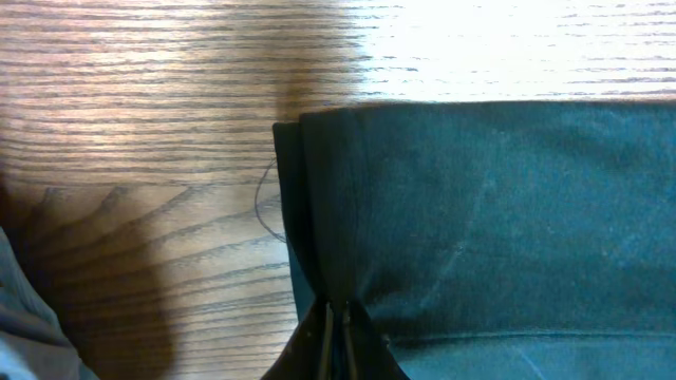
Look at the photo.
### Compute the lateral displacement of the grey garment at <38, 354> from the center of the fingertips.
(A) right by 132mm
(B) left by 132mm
(B)

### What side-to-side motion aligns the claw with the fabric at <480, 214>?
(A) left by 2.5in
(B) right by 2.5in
(B)

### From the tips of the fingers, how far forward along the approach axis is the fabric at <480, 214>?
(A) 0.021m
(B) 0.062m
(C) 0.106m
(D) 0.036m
(B)

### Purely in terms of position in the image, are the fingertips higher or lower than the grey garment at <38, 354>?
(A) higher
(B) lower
(A)

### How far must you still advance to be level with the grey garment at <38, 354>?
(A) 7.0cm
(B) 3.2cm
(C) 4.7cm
(B)

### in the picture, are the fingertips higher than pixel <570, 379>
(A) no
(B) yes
(B)

